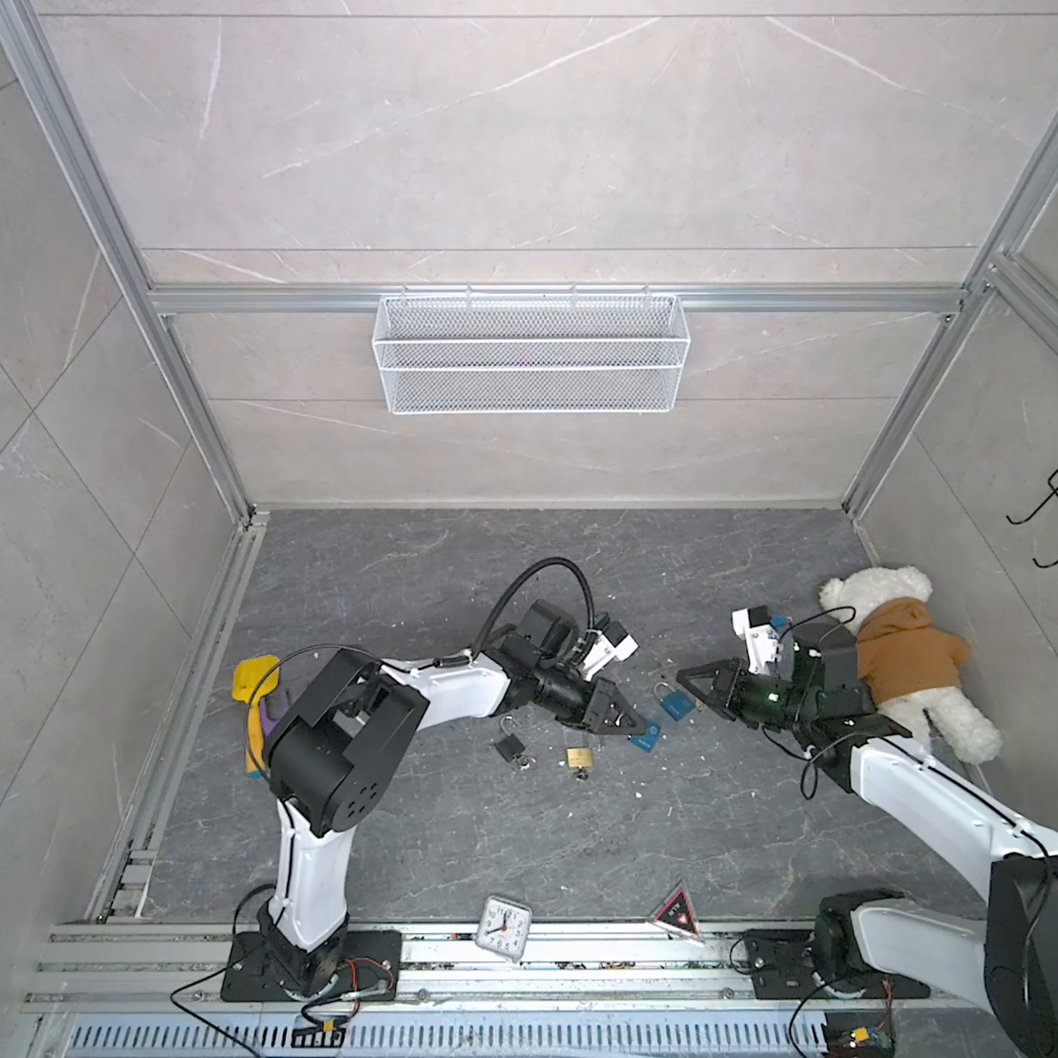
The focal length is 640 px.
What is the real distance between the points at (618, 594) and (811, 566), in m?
0.36
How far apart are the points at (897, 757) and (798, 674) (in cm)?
14.5
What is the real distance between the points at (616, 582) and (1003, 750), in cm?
60.5
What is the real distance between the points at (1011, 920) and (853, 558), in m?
0.82
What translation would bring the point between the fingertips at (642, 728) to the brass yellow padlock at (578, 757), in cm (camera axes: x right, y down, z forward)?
-7.8, 5.7, 6.3
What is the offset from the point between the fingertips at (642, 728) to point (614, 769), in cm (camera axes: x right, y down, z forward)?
-2.9, 7.2, 5.9
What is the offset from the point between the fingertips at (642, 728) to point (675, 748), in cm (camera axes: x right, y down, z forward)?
6.4, 5.0, 8.1
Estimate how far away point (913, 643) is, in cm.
96.0
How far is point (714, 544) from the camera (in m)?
1.18
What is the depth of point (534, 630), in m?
0.77
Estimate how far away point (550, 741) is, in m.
0.93
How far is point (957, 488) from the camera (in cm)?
100.9
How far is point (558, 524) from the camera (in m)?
1.21
